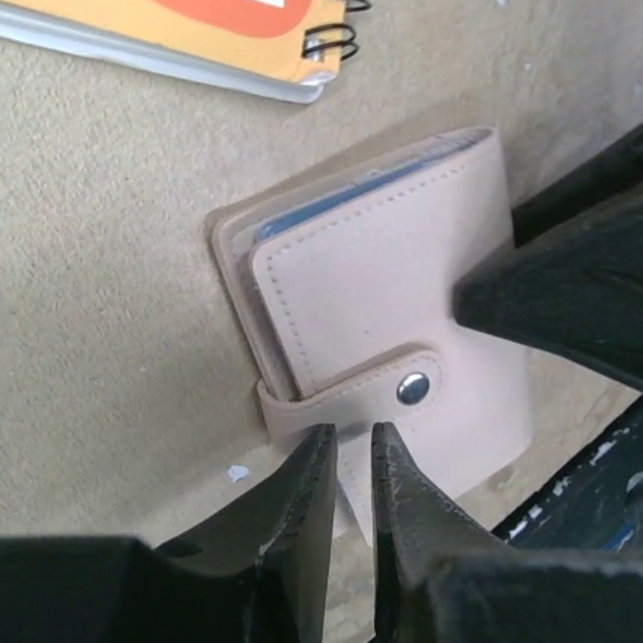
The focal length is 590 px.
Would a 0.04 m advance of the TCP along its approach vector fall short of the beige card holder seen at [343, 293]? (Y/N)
N
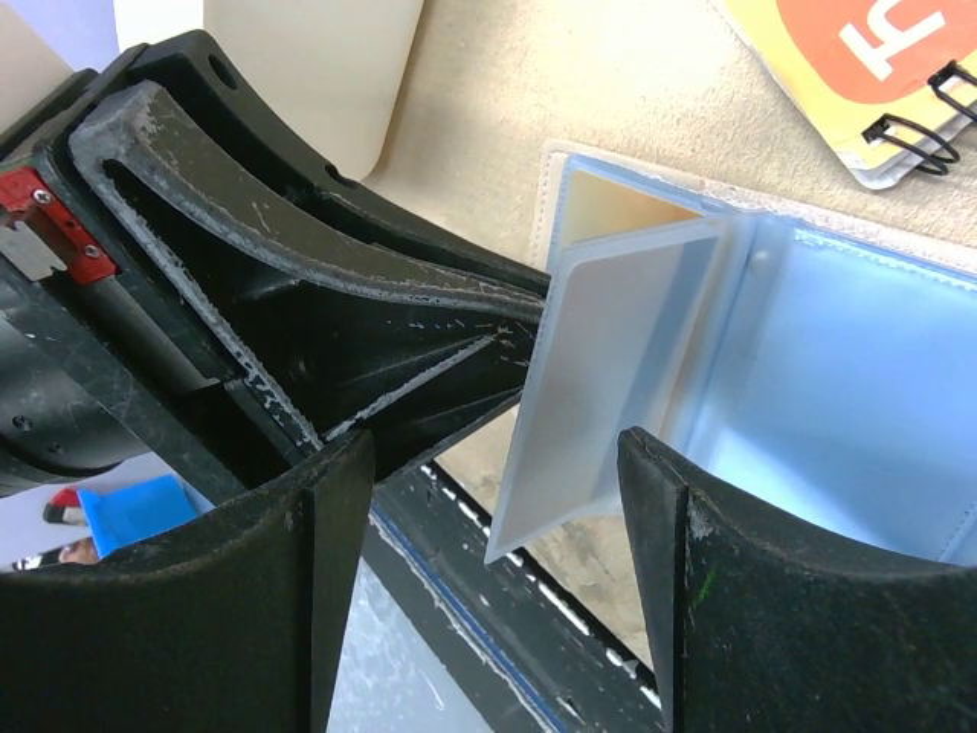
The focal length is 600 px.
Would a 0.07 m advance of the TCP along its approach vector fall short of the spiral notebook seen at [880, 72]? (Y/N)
N
